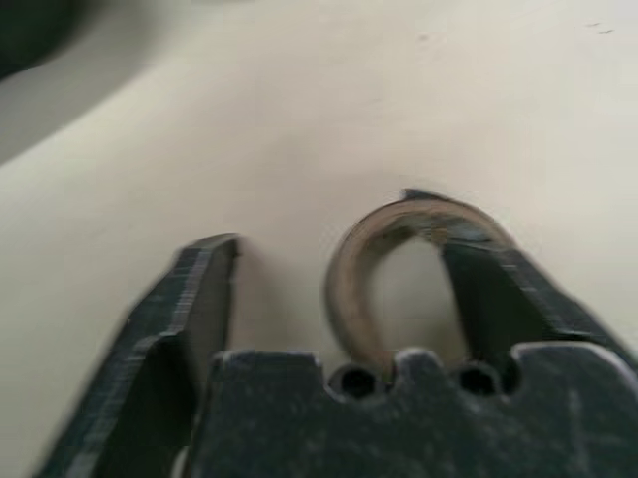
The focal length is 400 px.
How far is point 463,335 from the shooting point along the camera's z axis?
9.1 centimetres

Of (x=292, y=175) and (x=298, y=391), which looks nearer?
(x=298, y=391)

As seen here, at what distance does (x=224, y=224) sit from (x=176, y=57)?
0.059 m

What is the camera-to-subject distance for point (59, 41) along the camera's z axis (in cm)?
12.5

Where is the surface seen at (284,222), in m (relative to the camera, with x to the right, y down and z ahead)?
(-0.008, -0.004, 0.106)

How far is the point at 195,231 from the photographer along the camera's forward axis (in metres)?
0.105

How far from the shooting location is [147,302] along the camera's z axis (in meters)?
0.068

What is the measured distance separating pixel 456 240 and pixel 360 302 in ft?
0.089

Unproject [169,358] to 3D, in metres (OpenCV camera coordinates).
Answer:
(-0.023, 0.020, 0.064)

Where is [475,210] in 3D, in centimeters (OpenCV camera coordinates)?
(4.2, -0.7, 10.3)

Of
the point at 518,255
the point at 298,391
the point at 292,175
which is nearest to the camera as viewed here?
the point at 298,391

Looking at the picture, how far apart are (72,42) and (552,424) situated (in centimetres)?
15.6

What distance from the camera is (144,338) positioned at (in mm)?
61

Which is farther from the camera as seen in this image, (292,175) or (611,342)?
(292,175)

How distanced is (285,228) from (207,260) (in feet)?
0.098

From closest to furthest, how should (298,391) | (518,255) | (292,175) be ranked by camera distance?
(298,391)
(518,255)
(292,175)

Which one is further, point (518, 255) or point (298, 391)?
point (518, 255)

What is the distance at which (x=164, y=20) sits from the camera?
127mm

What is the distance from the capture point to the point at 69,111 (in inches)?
4.58

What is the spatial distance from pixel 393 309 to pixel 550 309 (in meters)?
0.043

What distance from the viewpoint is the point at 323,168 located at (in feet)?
0.368

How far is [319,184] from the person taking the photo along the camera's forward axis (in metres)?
0.110
